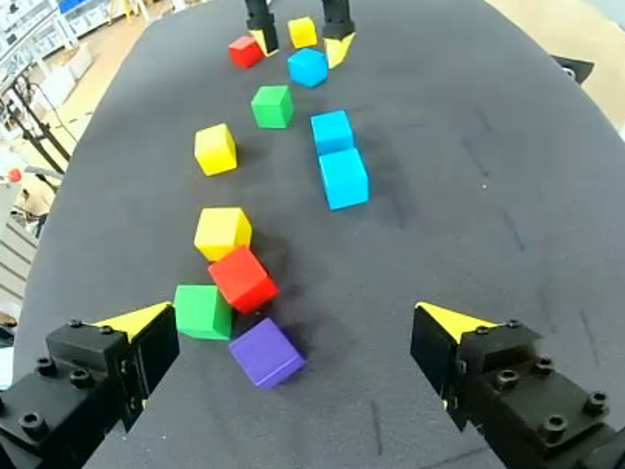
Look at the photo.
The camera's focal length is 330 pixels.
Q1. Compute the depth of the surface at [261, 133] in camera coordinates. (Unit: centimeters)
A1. approx. 30.3 centimeters

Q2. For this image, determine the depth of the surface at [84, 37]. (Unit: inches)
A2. approx. 121.4 inches

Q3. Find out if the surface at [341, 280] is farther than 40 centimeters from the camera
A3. no

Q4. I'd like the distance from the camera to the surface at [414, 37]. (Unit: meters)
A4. approx. 0.358 meters

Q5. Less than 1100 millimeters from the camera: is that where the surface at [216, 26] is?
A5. yes

